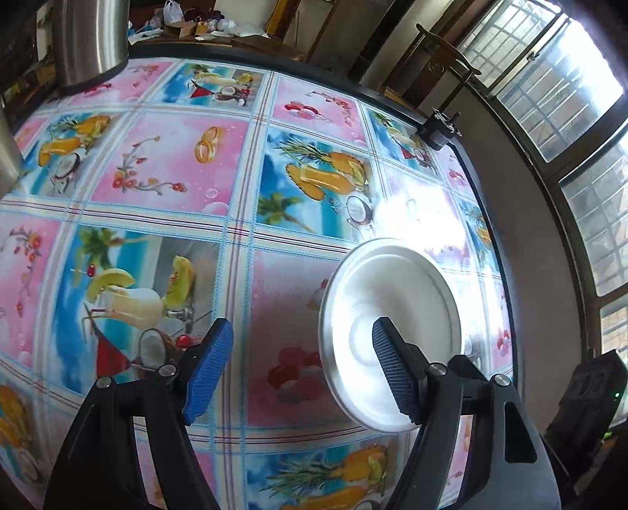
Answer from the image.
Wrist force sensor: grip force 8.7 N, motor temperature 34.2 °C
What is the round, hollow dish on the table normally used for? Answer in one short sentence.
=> It is normally used for holding or serving food.
How far is the white bowl @ (x=397, y=297) from where the picture was taken?
=> 181 mm
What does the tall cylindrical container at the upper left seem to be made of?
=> Shiny metal, probably steel
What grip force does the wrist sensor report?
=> 8.7 N
Q: distance between the fruit-pattern cloth @ (x=176, y=165) and the white bowl @ (x=397, y=297)?
=> 215 mm
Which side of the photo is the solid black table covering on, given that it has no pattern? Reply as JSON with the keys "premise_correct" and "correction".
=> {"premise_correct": false, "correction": "The table covering is not solid black; it has a colorful pattern of fruit and flowers in pink and blue squares."}
